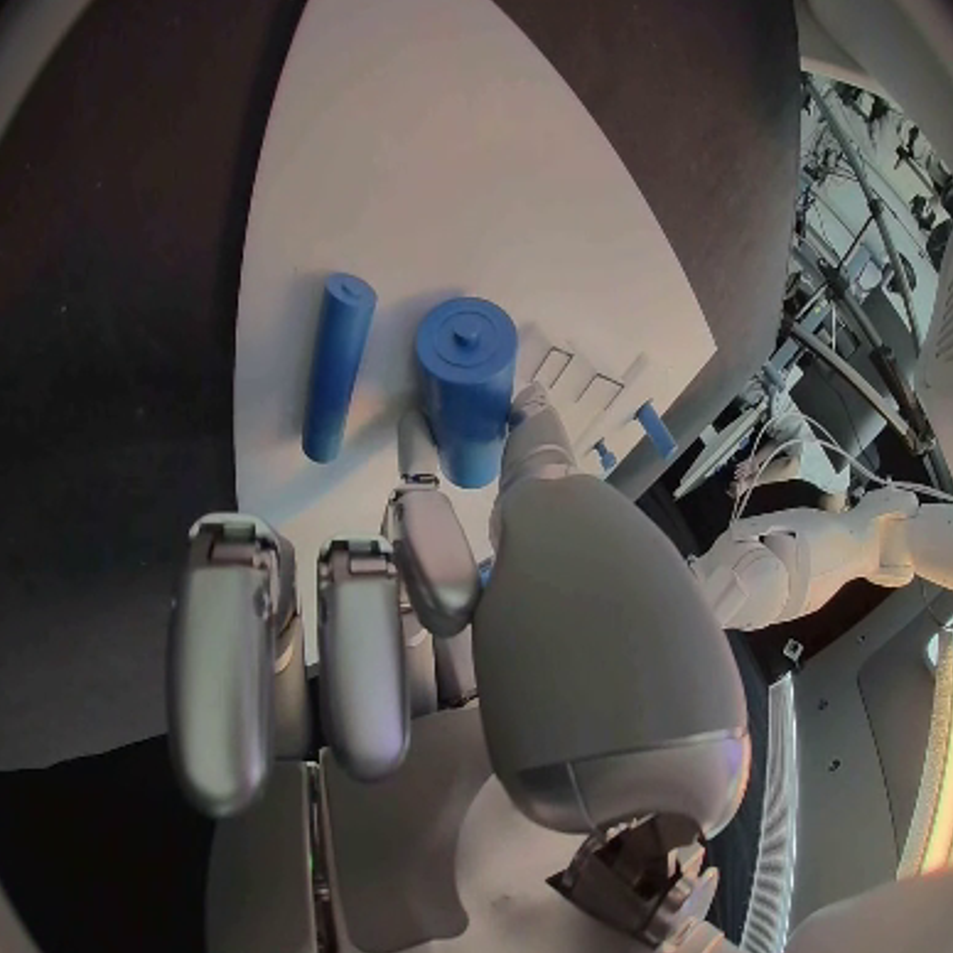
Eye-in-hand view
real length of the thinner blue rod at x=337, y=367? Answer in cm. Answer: Roughly 4.8 centimetres.
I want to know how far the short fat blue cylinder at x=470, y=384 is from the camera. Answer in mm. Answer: Roughly 93 millimetres.
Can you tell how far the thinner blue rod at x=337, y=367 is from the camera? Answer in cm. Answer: Roughly 8.2 centimetres.
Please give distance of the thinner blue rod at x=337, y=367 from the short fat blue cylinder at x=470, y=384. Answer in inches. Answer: Roughly 1.5 inches.
